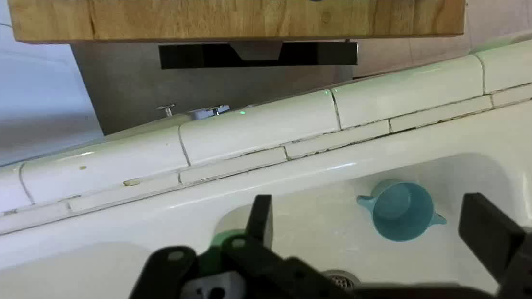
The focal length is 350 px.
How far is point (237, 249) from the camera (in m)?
0.112
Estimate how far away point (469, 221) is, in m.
0.152
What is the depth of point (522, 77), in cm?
35.9
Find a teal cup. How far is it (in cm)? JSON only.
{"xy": [399, 204], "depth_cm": 56.2}
